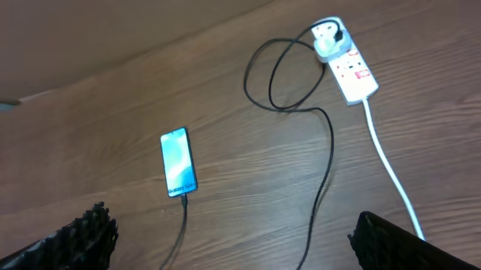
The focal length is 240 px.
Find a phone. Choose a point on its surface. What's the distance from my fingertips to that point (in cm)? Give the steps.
Where the fingertips would meet: pixel (237, 223), depth: about 9.5 cm
Phone: pixel (181, 179), depth: about 56.9 cm
Forward = object depth - fingertip depth = 56.9 - 9.5 = 47.4 cm
Right of the fingertips: about -13.2 cm
Down from the fingertips: about 7.2 cm
Total distance = sqrt(forward^2 + right^2 + down^2) = sqrt(47.4^2 + (-13.2)^2 + 7.2^2) = 49.7 cm
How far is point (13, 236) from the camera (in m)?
0.703
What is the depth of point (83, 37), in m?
0.642
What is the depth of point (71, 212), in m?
0.657
